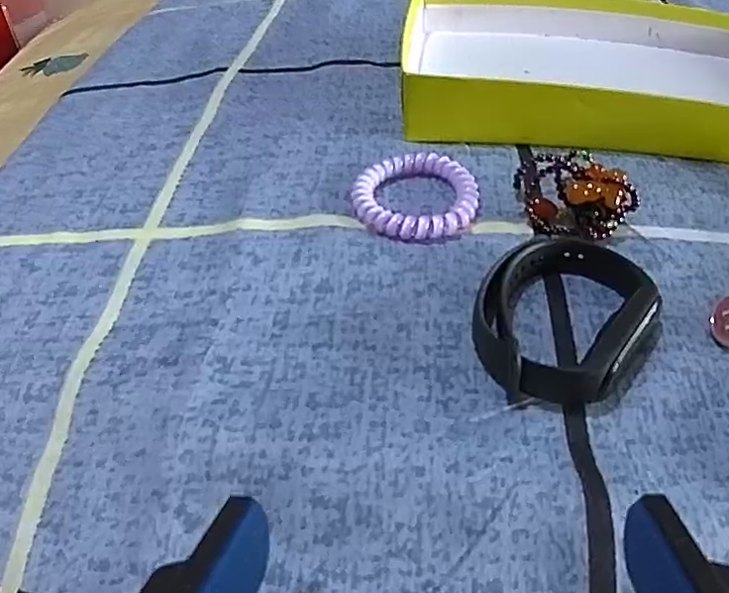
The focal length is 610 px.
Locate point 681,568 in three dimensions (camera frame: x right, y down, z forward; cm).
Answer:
(4.8, 4.1, 7.7)

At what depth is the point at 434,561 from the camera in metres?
0.138

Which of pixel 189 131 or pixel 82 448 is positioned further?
pixel 189 131

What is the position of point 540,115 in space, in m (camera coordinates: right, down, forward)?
(0.076, -0.082, 0.255)

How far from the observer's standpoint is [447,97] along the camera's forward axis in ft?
0.842

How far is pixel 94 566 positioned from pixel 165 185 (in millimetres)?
178

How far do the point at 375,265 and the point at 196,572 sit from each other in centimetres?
14.3

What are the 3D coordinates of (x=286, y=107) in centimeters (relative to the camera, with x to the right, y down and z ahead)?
(-4.3, -9.9, 31.0)

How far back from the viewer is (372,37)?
378 millimetres

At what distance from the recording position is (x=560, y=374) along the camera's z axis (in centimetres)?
16.1

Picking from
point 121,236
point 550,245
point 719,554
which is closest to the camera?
point 719,554

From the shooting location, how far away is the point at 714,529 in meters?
0.131

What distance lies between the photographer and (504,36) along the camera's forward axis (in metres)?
0.364

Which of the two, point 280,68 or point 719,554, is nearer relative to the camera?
point 719,554

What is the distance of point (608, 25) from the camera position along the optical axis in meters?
0.352

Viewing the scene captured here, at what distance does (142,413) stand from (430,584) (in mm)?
102

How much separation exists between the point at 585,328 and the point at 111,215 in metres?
0.206

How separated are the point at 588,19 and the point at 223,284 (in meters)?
0.296

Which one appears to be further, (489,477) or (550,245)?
(550,245)

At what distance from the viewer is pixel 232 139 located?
294 millimetres

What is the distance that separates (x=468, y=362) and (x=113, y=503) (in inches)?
4.52

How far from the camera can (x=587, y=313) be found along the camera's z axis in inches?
7.61

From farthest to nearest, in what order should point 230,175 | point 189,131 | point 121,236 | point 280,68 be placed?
1. point 280,68
2. point 189,131
3. point 230,175
4. point 121,236
